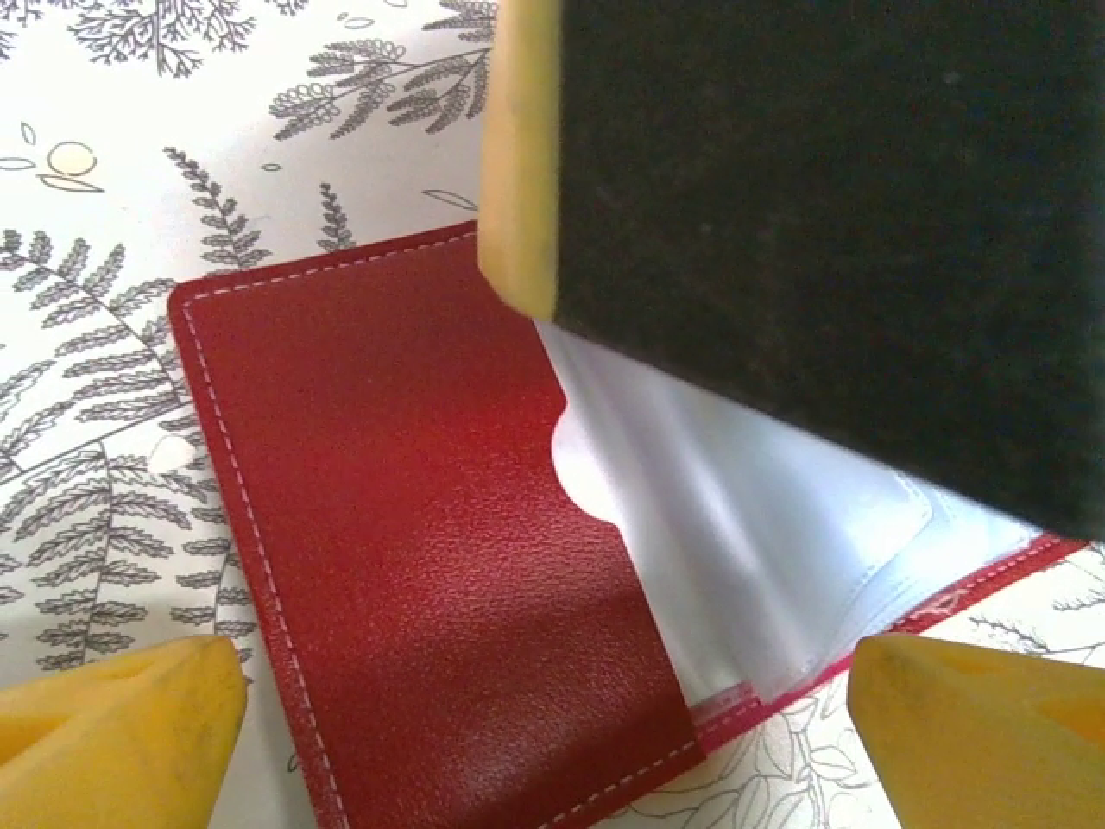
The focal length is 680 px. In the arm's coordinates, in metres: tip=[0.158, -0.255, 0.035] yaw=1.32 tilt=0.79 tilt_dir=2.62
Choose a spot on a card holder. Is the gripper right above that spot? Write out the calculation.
Card holder: at (432, 518)
Going straight down, the gripper lands at: (544, 656)
Gap right in the image ≈ -0.019 m
Gap up in the image ≈ 0.022 m
Image right, in the arm's axes = (cos(yaw), sin(yaw)) = (cos(1.32), sin(1.32)) = (0.248, 0.969)
Image up, in the arm's axes = (-sin(yaw), cos(yaw)) = (-0.969, 0.248)
Move = gap right × image right + gap up × image up = -0.019 × (0.248, 0.969) + 0.022 × (-0.969, 0.248) = (-0.026, -0.013) m
Target = tip + move = (0.158, -0.255) + (-0.026, -0.013) = (0.132, -0.268) m
Length of the move = √((-0.026)² + (-0.013)²) = 0.029 m
Lined up (within 0.02 m)? 0.029 ≥ 0.02, so no
